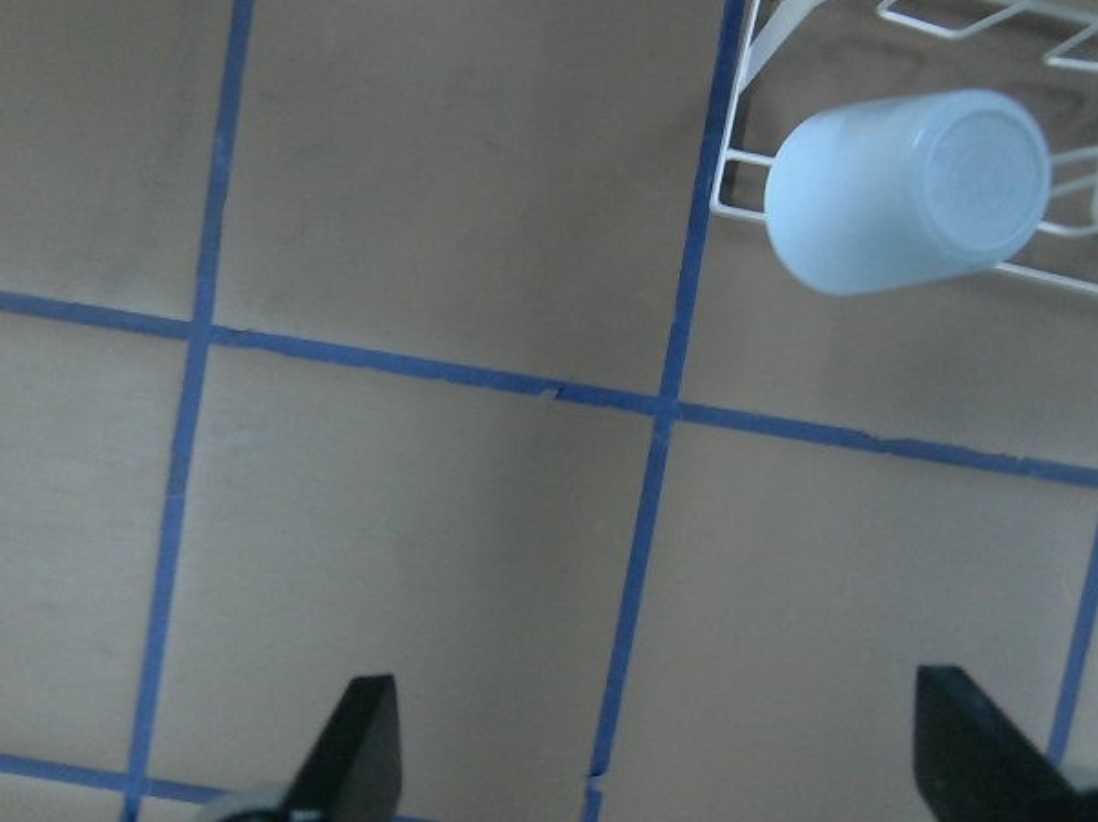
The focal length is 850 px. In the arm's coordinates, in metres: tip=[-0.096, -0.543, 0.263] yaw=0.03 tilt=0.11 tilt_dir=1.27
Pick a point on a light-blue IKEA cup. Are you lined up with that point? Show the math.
Light-blue IKEA cup: at (890, 192)
Where the gripper would land: (595, 492)
Offset right in the image ≈ 0.094 m
Offset up in the image ≈ 0.117 m
Image right, in the arm's axes = (cos(yaw), sin(yaw)) = (cos(0.03), sin(0.03)) = (1.000, 0.030)
Image up, in the arm's axes = (-sin(yaw), cos(yaw)) = (-0.030, 1.000)
Move = offset right × image right + offset up × image up = 0.094 × (1.000, 0.030) + 0.117 × (-0.030, 1.000) = (0.090, 0.120) m
Goal = tip + move = (-0.096, -0.543) + (0.090, 0.120) = (-0.006, -0.423) m
Length of the move = √(0.090² + 0.120²) = 0.150 m
Lined up (within 0.02 m)? 0.150 ≥ 0.02, so no
